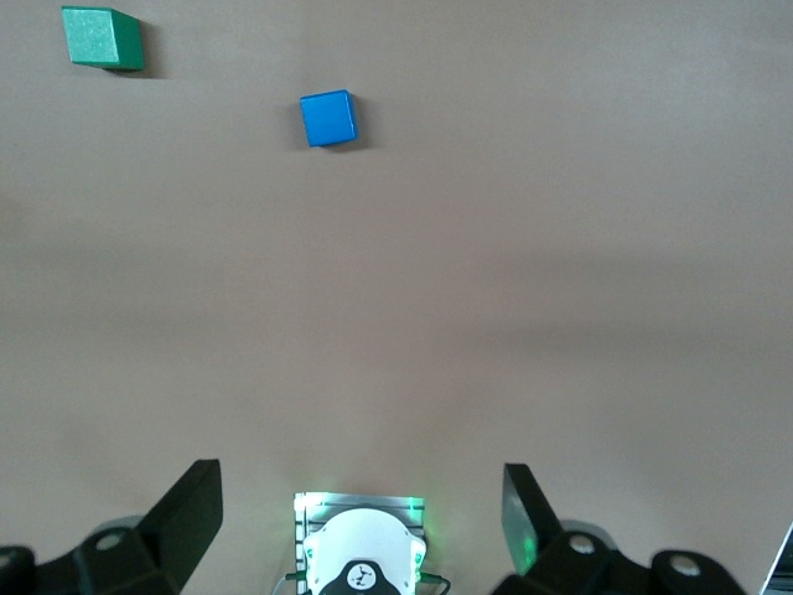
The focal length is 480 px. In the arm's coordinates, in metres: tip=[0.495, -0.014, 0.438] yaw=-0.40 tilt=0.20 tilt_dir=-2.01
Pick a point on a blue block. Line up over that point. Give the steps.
Blue block: at (328, 112)
Spot straight below the gripper: (389, 234)
Error right in the picture ≈ -0.060 m
Error up in the picture ≈ 0.136 m
Picture right, in the arm's axes = (cos(yaw), sin(yaw)) = (cos(-0.40), sin(-0.40)) = (0.921, -0.389)
Picture up, in the arm's axes = (-sin(yaw), cos(yaw)) = (0.389, 0.921)
Move = error right × picture right + error up × picture up = -0.060 × (0.921, -0.389) + 0.136 × (0.389, 0.921) = (-0.002, 0.149) m
New position = tip + move = (0.495, -0.014) + (-0.002, 0.149) = (0.493, 0.135) m
Distance to move = √((-0.002)² + 0.149²) = 0.149 m
Lined up to begin with (within 0.02 m)? 0.149 ≥ 0.02, so no
